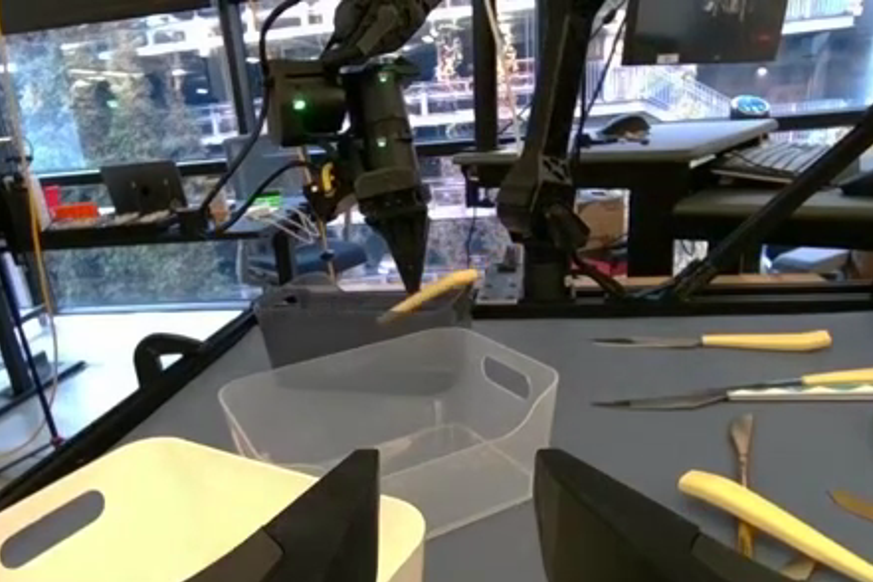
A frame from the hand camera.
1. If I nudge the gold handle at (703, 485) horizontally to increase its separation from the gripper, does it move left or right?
Right.
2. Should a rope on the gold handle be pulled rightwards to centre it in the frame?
No.
